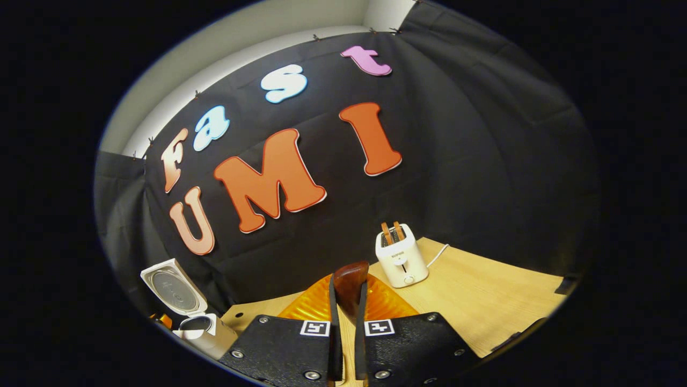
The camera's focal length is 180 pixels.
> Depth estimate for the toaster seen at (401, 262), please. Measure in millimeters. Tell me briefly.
Depth: 402 millimeters.
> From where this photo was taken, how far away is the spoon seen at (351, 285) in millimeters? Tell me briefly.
Around 104 millimeters.
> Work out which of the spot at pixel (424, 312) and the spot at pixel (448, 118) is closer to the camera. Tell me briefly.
That would be the spot at pixel (424, 312).
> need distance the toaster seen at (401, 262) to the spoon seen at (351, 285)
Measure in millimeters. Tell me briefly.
352 millimeters
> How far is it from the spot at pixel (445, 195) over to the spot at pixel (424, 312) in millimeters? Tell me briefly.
Estimated: 507 millimeters.
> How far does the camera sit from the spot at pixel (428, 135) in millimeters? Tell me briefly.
Around 619 millimeters.
